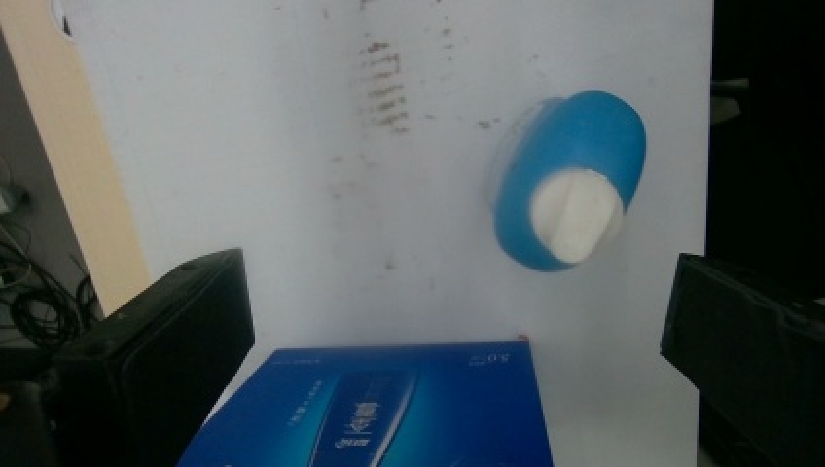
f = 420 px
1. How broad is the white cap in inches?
A gripper closing on the white cap needs an opening of about 1.3 in.
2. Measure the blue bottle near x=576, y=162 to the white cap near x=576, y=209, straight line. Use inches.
Going straight from the blue bottle near x=576, y=162 to the white cap near x=576, y=209 covers 1.0 in.
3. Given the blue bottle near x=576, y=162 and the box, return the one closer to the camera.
Looking at the blue bottle near x=576, y=162 and the box, what sits nearer the lens is the blue bottle.
